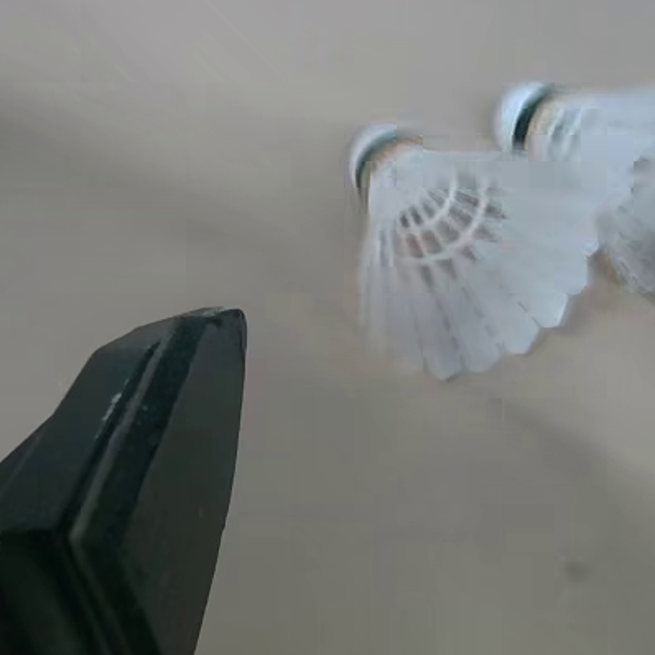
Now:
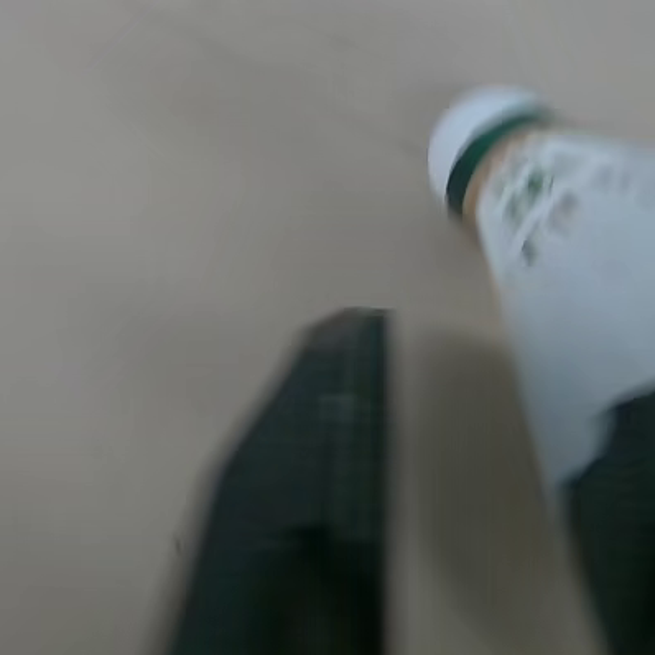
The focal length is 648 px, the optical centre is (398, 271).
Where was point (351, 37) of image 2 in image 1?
[433, 68]
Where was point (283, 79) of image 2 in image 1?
[401, 91]
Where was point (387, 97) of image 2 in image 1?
[461, 97]
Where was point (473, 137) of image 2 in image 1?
[517, 106]
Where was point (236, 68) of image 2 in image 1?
[373, 87]
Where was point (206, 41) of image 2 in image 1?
[352, 75]
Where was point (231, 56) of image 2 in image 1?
[368, 82]
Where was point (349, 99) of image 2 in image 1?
[441, 99]
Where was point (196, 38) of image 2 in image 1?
[346, 74]
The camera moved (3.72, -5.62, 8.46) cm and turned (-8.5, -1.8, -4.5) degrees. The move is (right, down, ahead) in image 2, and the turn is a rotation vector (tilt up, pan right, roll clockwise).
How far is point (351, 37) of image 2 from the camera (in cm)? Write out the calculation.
Match in image 1: (433, 68)
Lens distortion: small
Without the rotation = (433, 68) rotated by (8.5, 1.8, 4.5) degrees = (477, -40)
Shift in x = 477 - 351 = 126 px
Pixels from centre = 477 - 398 = 79 px
Depth = (focal length * move right - pixels from centre * move ahead) / shift = (648 * 3.72 - 79 * 8.46) / 126 = (2410.56 - 668.34) / 126 = 1742.22 / 126 = 13.8 cm
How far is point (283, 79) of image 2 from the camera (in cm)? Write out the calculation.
Match in image 1: (401, 91)
Lens distortion: small
Without the rotation = (401, 91) rotated by (8.5, 1.8, 4.5) degrees = (441, -16)
Shift in x = 441 - 283 = 158 px
Pixels from centre = 441 - 398 = 43 px
Depth = (focal length * move right - pixels from centre * move ahead) / shift = (648 * 3.72 - 43 * 8.46) / 158 = (2410.56 - 363.78) / 158 = 2046.78 / 158 = 13.0 cm
